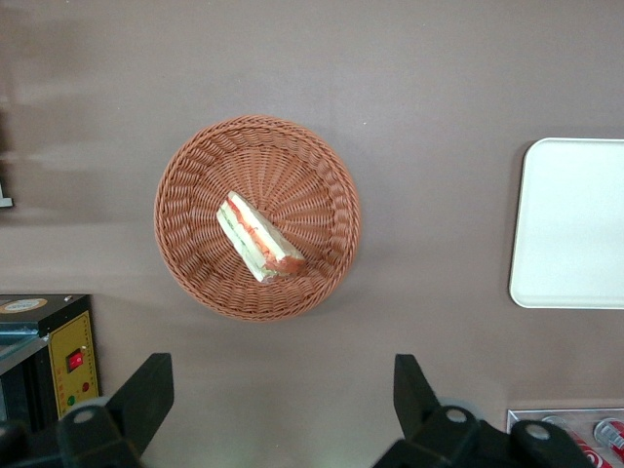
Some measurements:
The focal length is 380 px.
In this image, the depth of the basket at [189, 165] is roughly 54.1 centimeters.
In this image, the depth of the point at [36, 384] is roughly 50.0 centimeters.
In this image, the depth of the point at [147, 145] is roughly 56.9 centimeters.
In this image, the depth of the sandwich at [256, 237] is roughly 50.0 centimeters.
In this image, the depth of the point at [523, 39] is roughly 53.9 centimeters.
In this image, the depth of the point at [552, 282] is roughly 60.0 centimeters.
